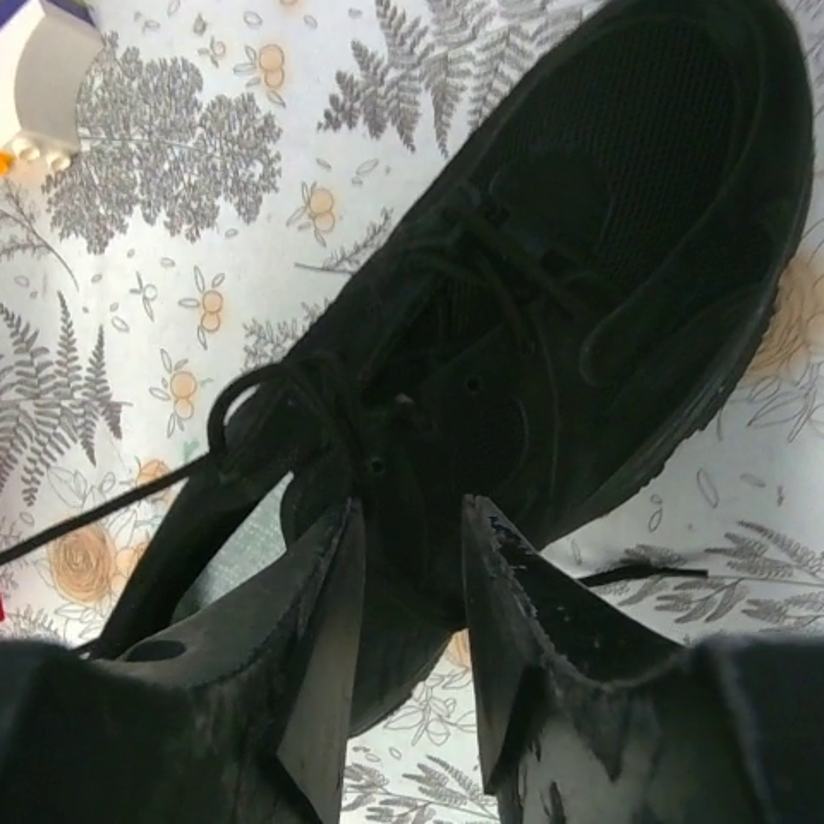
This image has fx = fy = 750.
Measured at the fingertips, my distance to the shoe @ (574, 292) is sixty-six millimetres.
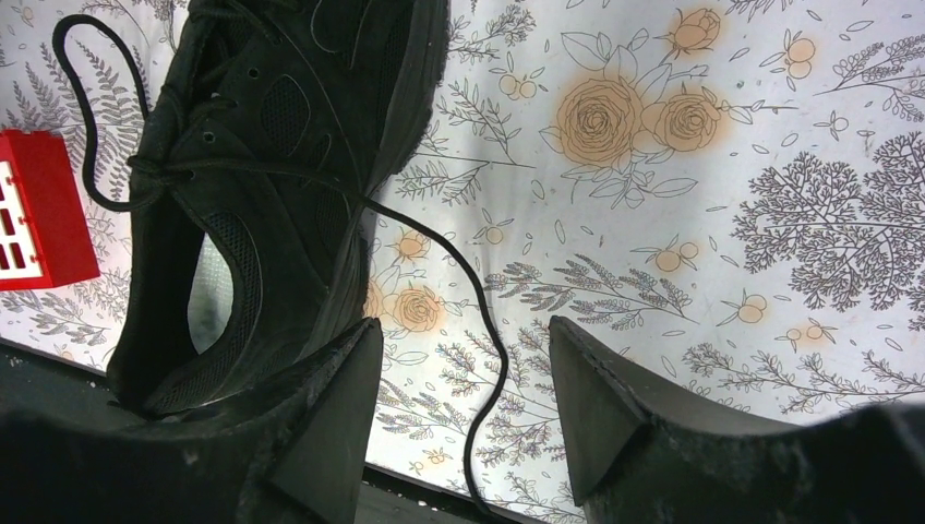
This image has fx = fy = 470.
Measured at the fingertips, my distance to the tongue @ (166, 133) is one hundred thirty-two millimetres.
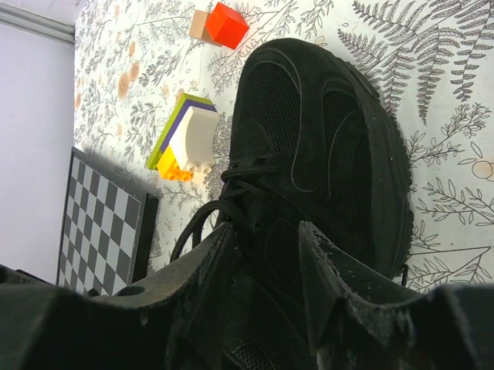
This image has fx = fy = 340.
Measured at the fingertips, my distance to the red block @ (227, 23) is two hundred twenty-one millimetres.
